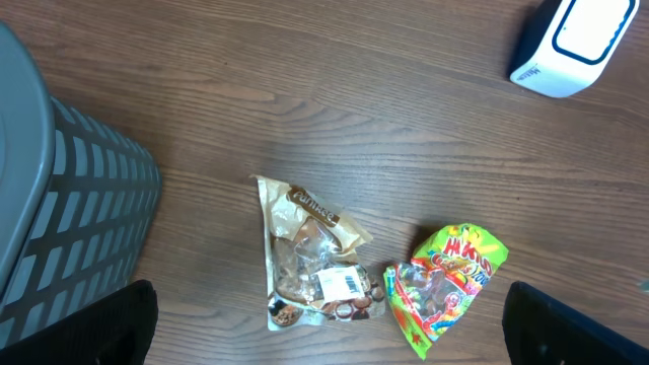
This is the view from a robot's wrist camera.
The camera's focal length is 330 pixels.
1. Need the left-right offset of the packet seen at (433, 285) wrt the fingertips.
Right: 13.1 cm
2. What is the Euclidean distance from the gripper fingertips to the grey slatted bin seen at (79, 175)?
19.9 cm
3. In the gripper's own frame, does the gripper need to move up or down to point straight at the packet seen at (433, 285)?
Down
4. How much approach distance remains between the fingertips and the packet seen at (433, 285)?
23.5 cm
